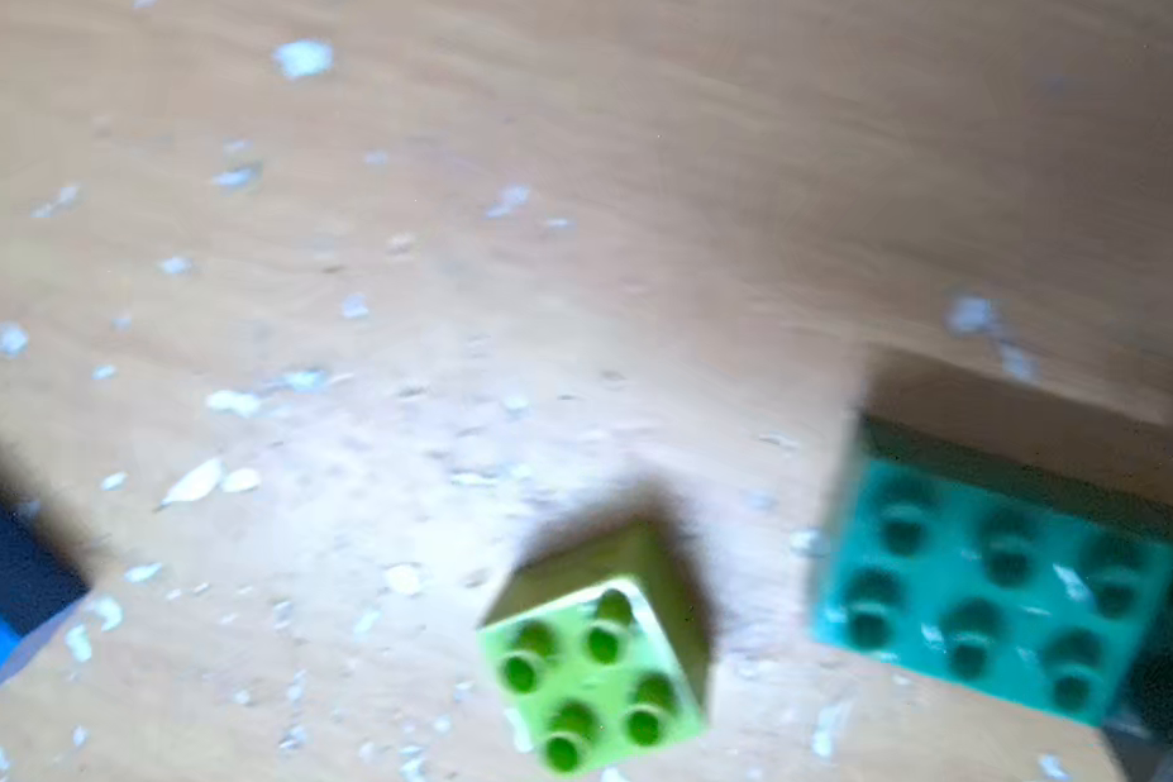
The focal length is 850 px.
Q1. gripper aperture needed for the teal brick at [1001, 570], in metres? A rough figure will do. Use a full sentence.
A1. The real width of the teal brick at [1001, 570] is roughly 0.03 metres.

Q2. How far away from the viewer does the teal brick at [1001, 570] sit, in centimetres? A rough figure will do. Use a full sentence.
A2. The teal brick at [1001, 570] lies at roughly 13 centimetres from the camera.

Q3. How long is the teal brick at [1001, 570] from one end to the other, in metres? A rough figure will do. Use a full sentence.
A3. The longest visible dimension of the teal brick at [1001, 570] is 0.05 metres.

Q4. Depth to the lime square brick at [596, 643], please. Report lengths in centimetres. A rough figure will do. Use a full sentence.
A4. Along the camera's viewing axis, the lime square brick at [596, 643] is 14 centimetres out.

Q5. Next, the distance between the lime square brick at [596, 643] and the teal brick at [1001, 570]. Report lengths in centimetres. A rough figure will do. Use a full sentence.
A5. Between the lime square brick at [596, 643] and the teal brick at [1001, 570], the distance is 6 centimetres.

